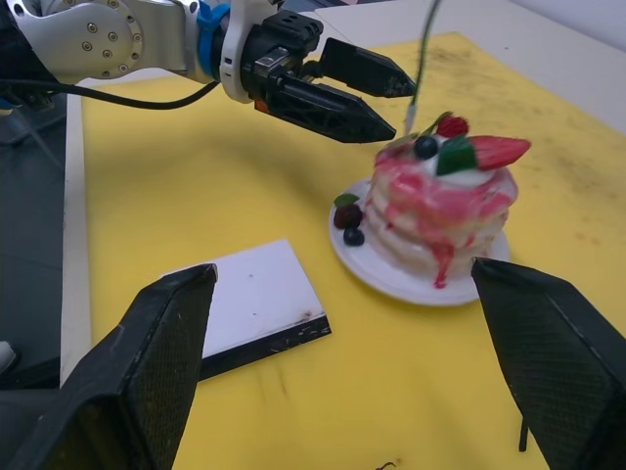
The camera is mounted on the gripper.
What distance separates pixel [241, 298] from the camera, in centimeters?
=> 22.9 centimeters
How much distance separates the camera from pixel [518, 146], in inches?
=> 8.2 inches
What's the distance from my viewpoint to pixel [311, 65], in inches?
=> 11.2 inches
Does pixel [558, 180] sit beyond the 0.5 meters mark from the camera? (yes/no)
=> No
